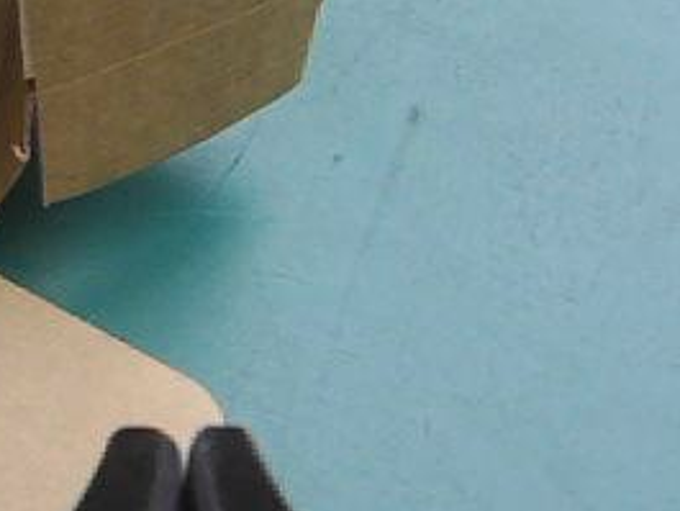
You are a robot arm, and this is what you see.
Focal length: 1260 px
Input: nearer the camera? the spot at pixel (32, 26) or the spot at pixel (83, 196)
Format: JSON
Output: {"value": "spot at pixel (32, 26)"}
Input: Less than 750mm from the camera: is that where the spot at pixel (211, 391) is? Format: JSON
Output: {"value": true}
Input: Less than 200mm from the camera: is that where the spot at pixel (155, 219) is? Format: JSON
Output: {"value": false}
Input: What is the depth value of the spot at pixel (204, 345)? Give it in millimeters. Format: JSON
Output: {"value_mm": 413}
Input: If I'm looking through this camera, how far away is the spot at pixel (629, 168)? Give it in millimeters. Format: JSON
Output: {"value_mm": 488}
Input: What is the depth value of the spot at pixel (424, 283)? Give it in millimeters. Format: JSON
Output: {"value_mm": 444}
